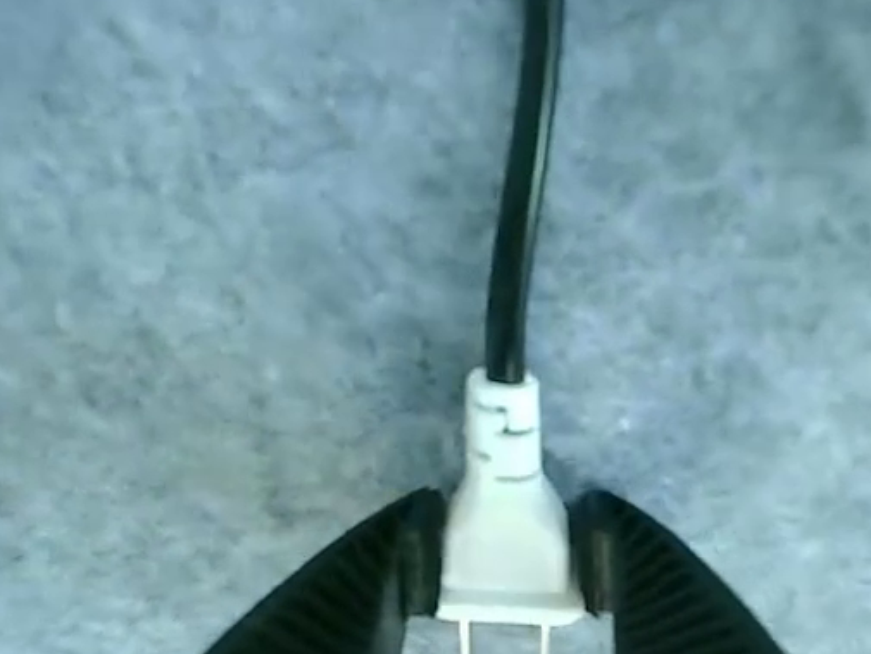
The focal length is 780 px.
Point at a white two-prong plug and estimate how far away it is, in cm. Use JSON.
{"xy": [506, 544], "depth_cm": 11.3}
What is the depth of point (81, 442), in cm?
12.9
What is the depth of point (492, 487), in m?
0.109
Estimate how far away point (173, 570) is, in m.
0.140
